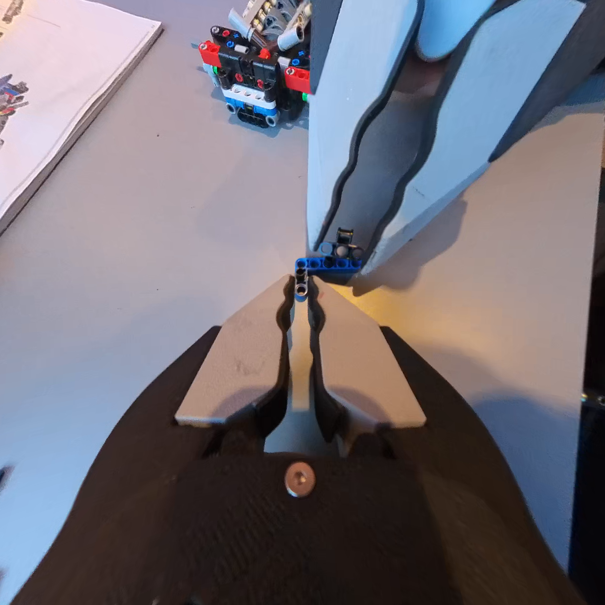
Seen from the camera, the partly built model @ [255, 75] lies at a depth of 6 inches.
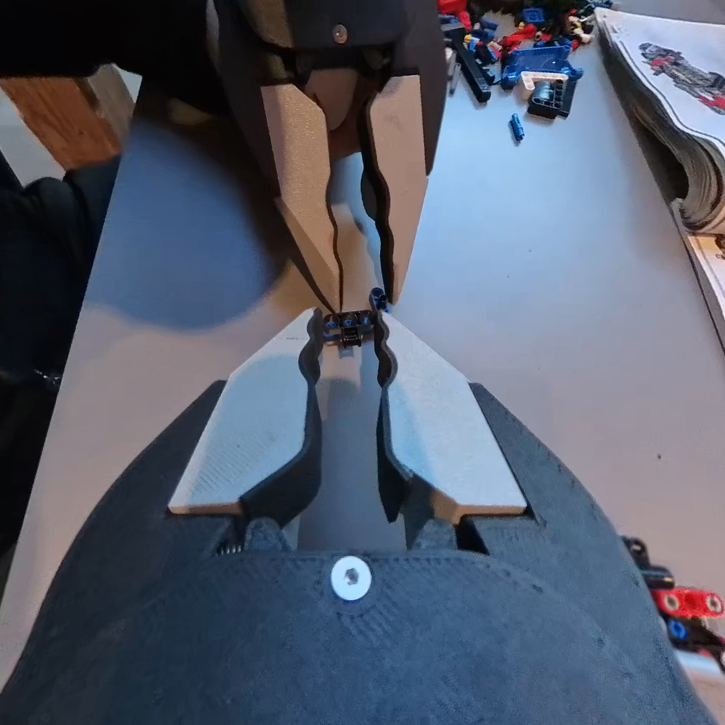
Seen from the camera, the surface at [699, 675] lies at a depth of 4 inches.
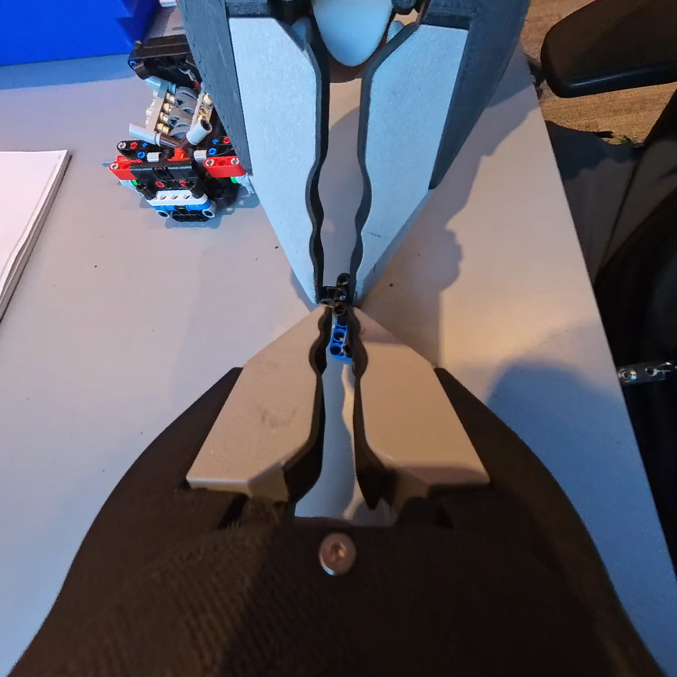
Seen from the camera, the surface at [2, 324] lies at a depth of 8 inches.
